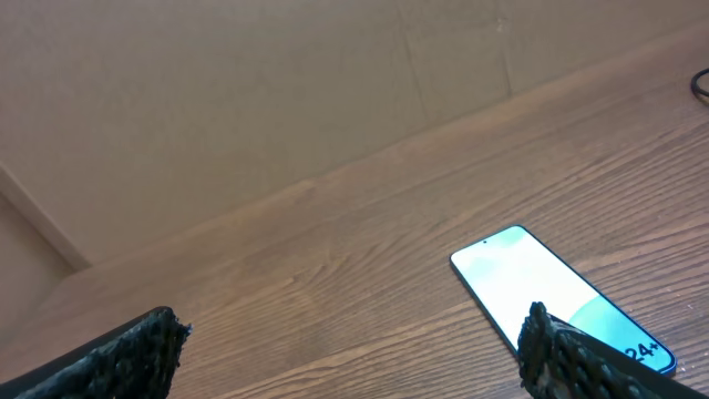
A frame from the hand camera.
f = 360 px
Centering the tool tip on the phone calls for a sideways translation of 0.13 m right.
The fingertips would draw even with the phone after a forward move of 0.17 m.
